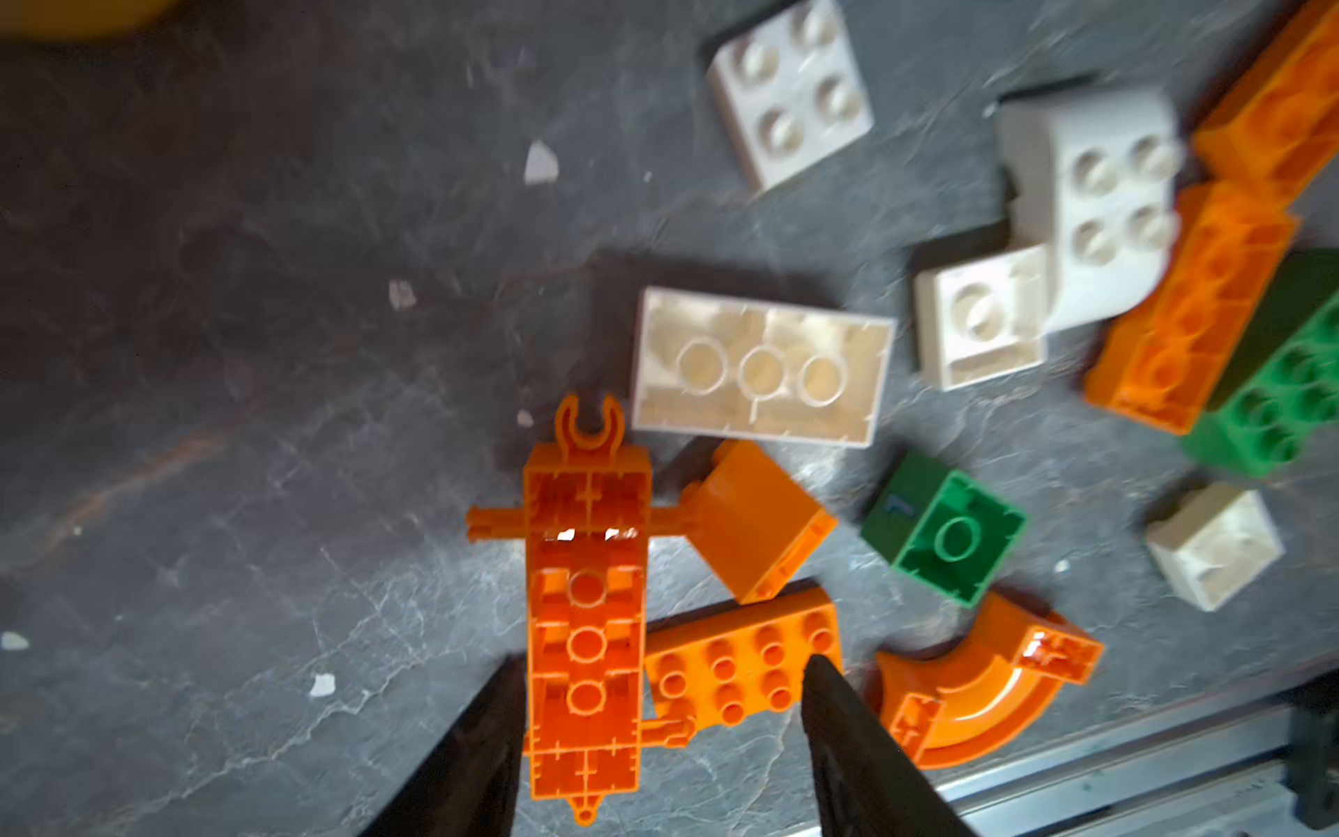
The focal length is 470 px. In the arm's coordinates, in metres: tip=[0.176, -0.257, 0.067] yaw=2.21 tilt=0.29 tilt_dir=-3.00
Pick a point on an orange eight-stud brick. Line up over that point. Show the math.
Orange eight-stud brick: pixel (740, 673)
Going straight down, the gripper lands at: (647, 585)
Offset right in the image ≈ 0.032 m
Offset up in the image ≈ -0.041 m
Image right, in the arm's axes = (cos(yaw), sin(yaw)) = (cos(2.21), sin(2.21)) = (-0.597, 0.803)
Image up, in the arm's axes = (-sin(yaw), cos(yaw)) = (-0.803, -0.597)
Move = offset right × image right + offset up × image up = 0.032 × (-0.597, 0.803) + (-0.041) × (-0.803, -0.597) = (0.014, 0.050) m
Goal = tip + move = (0.176, -0.257) + (0.014, 0.050) = (0.190, -0.207) m
Distance to move = √(0.014² + 0.050²) = 0.052 m
Lined up before the move (within 0.02 m)? 0.052 ≥ 0.02, so no
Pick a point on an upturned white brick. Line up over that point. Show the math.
Upturned white brick: pixel (760, 367)
Going straight down, the gripper lands at: (647, 585)
Offset right in the image ≈ 0.030 m
Offset up in the image ≈ 0.055 m
Image right, in the arm's axes = (cos(yaw), sin(yaw)) = (cos(2.21), sin(2.21)) = (-0.597, 0.803)
Image up, in the arm's axes = (-sin(yaw), cos(yaw)) = (-0.803, -0.597)
Move = offset right × image right + offset up × image up = 0.030 × (-0.597, 0.803) + 0.055 × (-0.803, -0.597) = (-0.062, -0.009) m
Goal = tip + move = (0.176, -0.257) + (-0.062, -0.009) = (0.114, -0.266) m
Distance to move = √((-0.062)² + (-0.009)²) = 0.063 m
Lined up before the move (within 0.02 m)? 0.063 ≥ 0.02, so no
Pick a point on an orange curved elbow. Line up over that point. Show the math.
Orange curved elbow: pixel (979, 696)
Going straight down, the gripper lands at: (647, 585)
Offset right in the image ≈ 0.116 m
Offset up in the image ≈ -0.055 m
Image right, in the arm's axes = (cos(yaw), sin(yaw)) = (cos(2.21), sin(2.21)) = (-0.597, 0.803)
Image up, in the arm's axes = (-sin(yaw), cos(yaw)) = (-0.803, -0.597)
Move = offset right × image right + offset up × image up = 0.116 × (-0.597, 0.803) + (-0.055) × (-0.803, -0.597) = (-0.025, 0.126) m
Goal = tip + move = (0.176, -0.257) + (-0.025, 0.126) = (0.151, -0.131) m
Distance to move = √((-0.025)² + 0.126²) = 0.128 m
Lined up before the move (within 0.02 m)? 0.128 ≥ 0.02, so no
